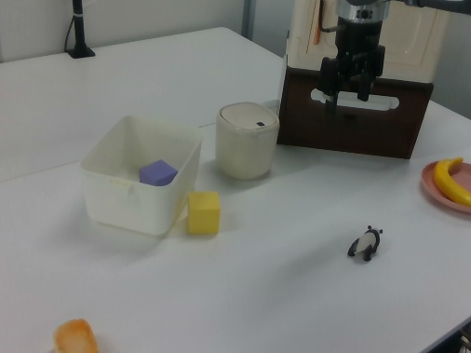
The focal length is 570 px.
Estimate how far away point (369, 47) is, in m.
0.951
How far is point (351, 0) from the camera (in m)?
0.809
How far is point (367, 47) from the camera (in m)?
0.951
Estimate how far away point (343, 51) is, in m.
0.964
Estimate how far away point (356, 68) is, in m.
0.983
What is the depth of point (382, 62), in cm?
103.6
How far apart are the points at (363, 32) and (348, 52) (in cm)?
4.5
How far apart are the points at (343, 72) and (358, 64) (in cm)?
2.8
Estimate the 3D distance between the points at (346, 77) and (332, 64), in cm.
4.4
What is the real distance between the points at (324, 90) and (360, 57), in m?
0.089
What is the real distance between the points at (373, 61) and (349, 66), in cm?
8.6
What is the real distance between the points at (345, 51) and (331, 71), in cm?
4.3
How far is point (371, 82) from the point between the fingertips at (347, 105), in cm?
6.4
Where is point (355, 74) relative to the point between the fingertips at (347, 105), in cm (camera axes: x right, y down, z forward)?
0.4, -4.9, -4.4
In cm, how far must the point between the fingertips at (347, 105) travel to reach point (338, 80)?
7.5
